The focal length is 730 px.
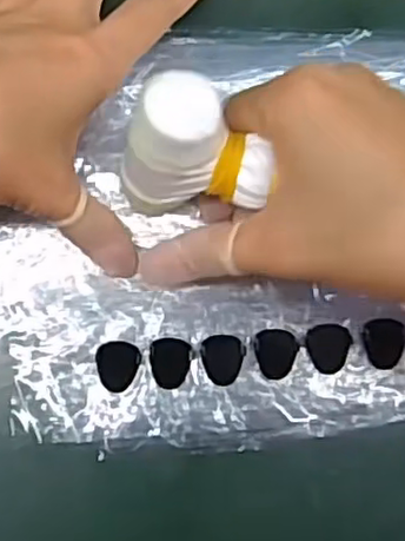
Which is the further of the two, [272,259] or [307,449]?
[307,449]

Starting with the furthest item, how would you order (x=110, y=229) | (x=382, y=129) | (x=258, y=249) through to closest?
(x=110, y=229) > (x=258, y=249) > (x=382, y=129)

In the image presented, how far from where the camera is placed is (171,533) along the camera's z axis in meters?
0.266

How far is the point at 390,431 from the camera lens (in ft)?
0.900

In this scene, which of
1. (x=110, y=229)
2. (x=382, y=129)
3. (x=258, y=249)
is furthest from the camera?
(x=110, y=229)

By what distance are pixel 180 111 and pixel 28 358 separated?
110mm

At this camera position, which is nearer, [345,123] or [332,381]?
[345,123]

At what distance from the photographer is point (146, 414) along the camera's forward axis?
266 millimetres

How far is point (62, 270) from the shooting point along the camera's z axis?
10.51 inches

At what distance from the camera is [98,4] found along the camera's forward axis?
0.245 metres

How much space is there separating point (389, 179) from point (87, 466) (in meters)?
0.145

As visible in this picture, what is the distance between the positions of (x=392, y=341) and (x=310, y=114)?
103 millimetres

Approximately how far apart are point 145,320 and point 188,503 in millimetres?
67

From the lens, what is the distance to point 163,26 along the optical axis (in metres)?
0.246

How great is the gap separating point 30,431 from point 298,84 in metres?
0.150

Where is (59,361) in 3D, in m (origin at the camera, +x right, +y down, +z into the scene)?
(-0.052, 0.032, 0.264)

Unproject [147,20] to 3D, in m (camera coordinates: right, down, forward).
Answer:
(-0.018, -0.084, 0.241)

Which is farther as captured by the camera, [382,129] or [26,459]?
[26,459]

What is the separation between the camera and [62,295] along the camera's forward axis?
26.6cm

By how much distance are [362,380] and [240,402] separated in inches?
1.77

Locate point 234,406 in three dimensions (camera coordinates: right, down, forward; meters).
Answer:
(0.011, 0.048, 0.269)

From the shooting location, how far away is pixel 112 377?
10.38 inches

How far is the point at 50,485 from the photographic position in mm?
259
